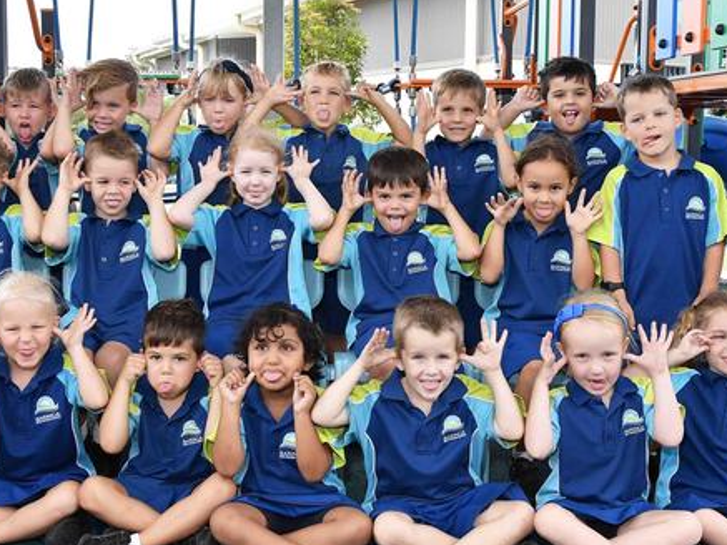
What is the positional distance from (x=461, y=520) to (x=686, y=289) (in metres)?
1.25

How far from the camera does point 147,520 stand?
2.78 m

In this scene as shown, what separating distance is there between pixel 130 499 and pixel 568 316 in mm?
1349

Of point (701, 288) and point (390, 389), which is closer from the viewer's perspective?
point (390, 389)

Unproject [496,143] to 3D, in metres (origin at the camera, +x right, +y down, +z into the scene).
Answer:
(0.53, -0.52, 4.03)

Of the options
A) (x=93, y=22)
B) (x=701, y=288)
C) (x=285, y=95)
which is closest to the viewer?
(x=701, y=288)

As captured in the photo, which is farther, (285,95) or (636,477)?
(285,95)

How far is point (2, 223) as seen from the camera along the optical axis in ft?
11.6

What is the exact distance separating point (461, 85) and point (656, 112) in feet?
2.94

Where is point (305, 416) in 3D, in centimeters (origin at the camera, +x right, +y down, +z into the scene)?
(-16, 40, 279)

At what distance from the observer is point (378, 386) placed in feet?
9.51

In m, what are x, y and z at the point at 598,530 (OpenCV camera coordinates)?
(0.64, 0.70, 2.76)

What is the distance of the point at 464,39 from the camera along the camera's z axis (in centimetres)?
1748

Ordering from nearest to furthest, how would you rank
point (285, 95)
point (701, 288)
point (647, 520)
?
point (647, 520) → point (701, 288) → point (285, 95)

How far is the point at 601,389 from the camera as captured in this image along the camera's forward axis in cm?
284

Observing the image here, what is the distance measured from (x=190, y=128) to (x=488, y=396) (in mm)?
2011

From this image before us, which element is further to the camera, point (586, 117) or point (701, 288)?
point (586, 117)

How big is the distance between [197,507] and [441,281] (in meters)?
1.22

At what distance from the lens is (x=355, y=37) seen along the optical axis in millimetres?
19664

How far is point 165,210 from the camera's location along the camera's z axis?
11.4 feet

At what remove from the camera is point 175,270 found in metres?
3.57

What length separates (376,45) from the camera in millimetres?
20346

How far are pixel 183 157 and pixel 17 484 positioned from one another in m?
1.71
